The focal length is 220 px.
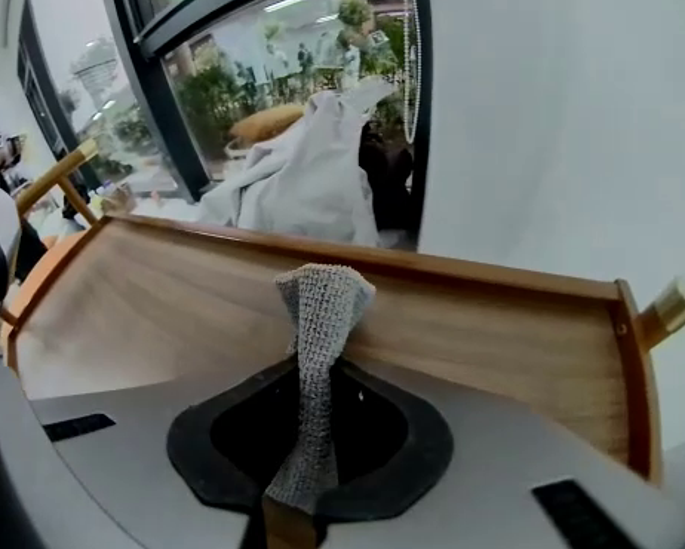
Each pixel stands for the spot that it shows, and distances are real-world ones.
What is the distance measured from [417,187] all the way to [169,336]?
52.3 centimetres

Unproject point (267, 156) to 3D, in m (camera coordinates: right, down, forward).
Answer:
(-0.195, -0.310, 0.520)

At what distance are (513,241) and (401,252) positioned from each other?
0.250 m

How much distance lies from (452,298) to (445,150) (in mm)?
180

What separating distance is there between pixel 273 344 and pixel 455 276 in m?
0.111

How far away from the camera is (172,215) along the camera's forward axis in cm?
81.1

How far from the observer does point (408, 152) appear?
46.2 cm

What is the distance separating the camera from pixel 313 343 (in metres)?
0.092

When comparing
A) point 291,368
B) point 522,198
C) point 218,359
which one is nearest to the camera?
point 291,368

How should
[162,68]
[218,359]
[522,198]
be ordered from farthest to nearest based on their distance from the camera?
[162,68]
[522,198]
[218,359]

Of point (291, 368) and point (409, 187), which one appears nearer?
point (291, 368)

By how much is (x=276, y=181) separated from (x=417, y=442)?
0.351 metres

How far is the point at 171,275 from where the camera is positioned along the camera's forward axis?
0.555 feet

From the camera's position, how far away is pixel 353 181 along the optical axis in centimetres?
28.6

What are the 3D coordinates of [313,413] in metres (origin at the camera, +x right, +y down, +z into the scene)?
(-0.011, 0.061, 0.091)

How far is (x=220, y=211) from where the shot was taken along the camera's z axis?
1.729 ft

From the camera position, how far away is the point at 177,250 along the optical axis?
18.8 centimetres

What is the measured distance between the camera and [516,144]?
0.185 m

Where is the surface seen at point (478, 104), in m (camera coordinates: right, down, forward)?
(0.138, -0.160, 0.168)

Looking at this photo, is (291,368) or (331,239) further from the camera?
(331,239)

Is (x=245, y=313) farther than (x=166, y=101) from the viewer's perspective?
No

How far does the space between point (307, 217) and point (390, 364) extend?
25.9 centimetres

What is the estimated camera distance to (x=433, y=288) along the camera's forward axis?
5.18 inches
